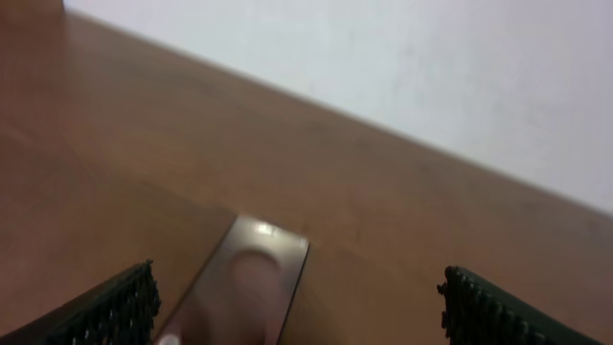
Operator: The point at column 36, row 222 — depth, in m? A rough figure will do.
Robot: 0.24 m
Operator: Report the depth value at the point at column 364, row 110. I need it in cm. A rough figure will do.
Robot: 61 cm
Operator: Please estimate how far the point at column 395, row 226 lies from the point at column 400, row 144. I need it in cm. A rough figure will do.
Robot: 24 cm
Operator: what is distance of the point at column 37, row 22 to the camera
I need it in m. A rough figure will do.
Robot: 0.51 m
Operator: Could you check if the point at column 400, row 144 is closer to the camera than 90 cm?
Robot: Yes
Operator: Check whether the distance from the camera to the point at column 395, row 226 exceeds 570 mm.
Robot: No
